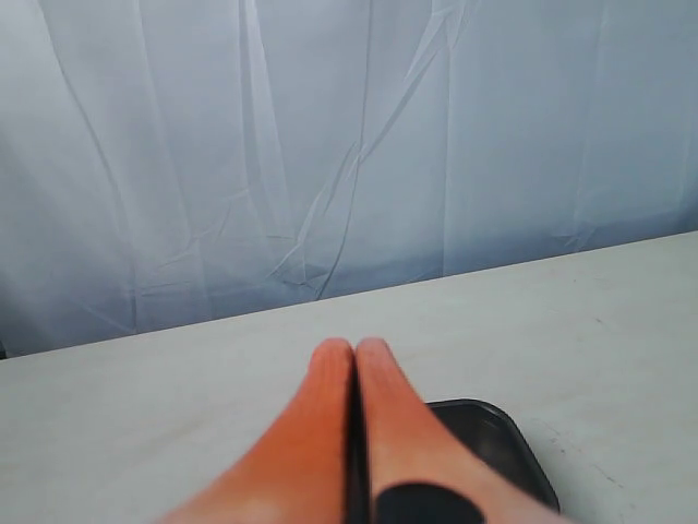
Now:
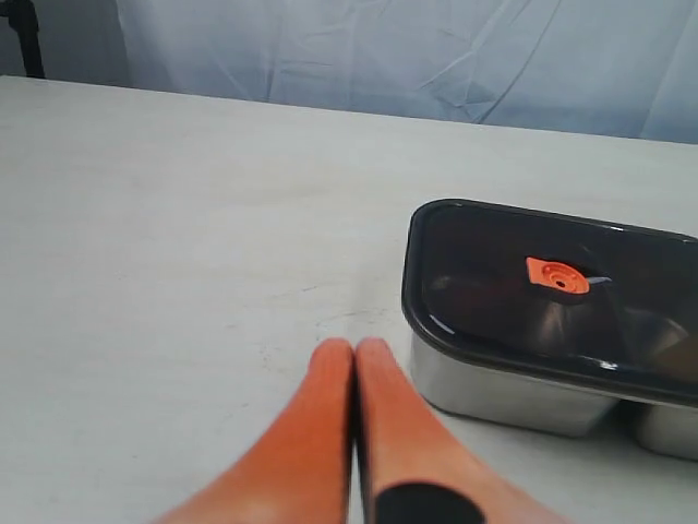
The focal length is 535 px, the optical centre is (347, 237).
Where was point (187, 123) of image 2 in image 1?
[66, 384]
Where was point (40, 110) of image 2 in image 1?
out of view
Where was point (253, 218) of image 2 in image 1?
[148, 474]
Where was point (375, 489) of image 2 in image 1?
on the gripper
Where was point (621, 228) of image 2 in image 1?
hidden
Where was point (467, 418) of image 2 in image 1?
out of view
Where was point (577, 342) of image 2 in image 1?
out of view
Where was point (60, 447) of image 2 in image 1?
out of view
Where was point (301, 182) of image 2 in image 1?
[182, 417]
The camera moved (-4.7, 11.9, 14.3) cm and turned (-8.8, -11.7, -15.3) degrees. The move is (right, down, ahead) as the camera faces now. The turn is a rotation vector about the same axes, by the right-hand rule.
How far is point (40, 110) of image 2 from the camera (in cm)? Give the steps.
Same point in image 1: out of view, so can't triangulate
Depth by eye ~ 58.3 cm
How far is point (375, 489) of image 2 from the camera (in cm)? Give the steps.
Same point in image 1: it moves with the camera, so can't triangulate
Depth by eye ~ 7.1 cm
